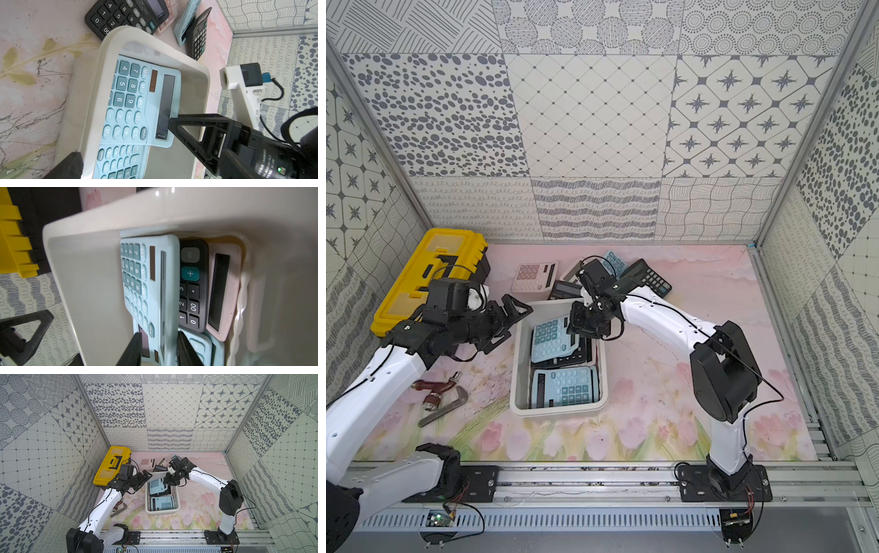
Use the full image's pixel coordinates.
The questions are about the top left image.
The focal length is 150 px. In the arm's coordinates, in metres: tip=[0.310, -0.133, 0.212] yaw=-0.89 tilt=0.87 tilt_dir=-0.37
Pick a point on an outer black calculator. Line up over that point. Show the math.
Outer black calculator: pixel (125, 5)
Going straight down, the gripper lands at: (61, 103)
Gap right in the image ~ 0.100 m
Gap up in the image ~ 0.157 m
Image right, in the arm's axes = (cos(yaw), sin(yaw)) = (cos(-0.89), sin(-0.89)) = (0.629, -0.777)
Image up, in the arm's axes = (-sin(yaw), cos(yaw)) = (0.777, 0.629)
Move = gap right * image right + gap up * image up = 0.100 * (0.629, -0.777) + 0.157 * (0.777, 0.629) = (0.185, 0.021) m
New position = tip + move = (0.310, -0.133) + (0.185, 0.021) = (0.495, -0.112) m
Distance to move = sqrt(0.185**2 + 0.021**2) = 0.186 m
Lined up to begin with (within 0.02 m)? 0.186 >= 0.02, so no
